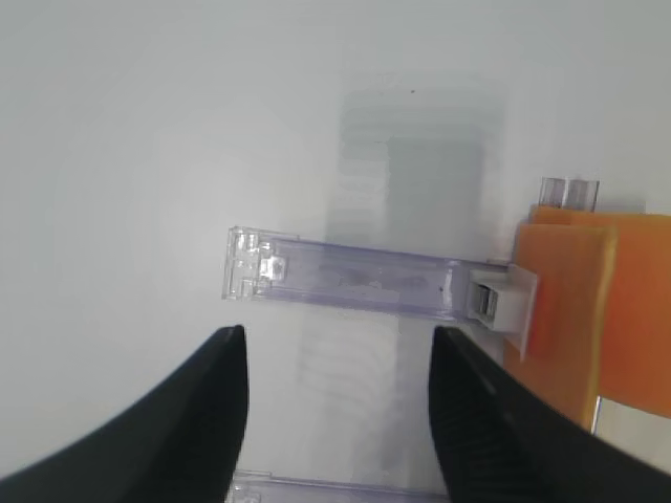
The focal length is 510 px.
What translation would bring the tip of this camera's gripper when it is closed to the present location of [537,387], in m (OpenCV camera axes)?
(0.086, 0.041, 0.103)

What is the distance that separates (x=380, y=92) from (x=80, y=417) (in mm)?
247

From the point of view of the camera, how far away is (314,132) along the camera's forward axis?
28.0 centimetres

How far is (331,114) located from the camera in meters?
0.279

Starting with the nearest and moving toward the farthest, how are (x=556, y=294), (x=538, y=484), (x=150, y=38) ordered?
1. (x=538, y=484)
2. (x=556, y=294)
3. (x=150, y=38)

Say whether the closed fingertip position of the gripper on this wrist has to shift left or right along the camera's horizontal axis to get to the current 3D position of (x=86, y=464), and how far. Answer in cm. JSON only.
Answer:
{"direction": "left", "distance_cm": 3.3}

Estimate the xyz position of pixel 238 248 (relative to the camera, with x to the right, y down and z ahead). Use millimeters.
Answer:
(-54, 12, 285)

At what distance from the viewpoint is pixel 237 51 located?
0.903 ft

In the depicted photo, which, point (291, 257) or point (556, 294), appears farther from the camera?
point (291, 257)

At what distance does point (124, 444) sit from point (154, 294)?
0.747 ft

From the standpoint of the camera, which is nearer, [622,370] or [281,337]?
[622,370]

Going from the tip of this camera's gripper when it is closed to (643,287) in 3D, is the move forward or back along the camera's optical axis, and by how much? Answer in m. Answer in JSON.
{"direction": "forward", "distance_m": 0.096}

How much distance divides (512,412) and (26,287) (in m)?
0.285

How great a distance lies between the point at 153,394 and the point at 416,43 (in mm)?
240

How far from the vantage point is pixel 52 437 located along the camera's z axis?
0.294m

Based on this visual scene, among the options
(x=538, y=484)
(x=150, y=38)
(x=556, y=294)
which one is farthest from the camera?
(x=150, y=38)

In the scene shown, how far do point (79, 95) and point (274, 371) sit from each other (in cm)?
18.4

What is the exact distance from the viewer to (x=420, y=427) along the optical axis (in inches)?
11.62

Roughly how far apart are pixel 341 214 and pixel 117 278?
12.8cm

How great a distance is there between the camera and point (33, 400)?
291mm

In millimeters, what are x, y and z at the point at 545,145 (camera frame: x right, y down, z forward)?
(114, -45, 281)

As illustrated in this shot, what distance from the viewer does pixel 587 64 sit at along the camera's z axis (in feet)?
0.907

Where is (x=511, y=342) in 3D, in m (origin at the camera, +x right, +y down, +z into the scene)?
(0.086, 0.056, 0.254)

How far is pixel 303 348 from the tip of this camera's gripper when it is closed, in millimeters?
175

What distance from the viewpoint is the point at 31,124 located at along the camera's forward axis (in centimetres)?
27.8

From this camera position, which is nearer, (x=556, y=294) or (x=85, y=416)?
(x=556, y=294)

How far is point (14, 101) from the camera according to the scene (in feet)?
0.906
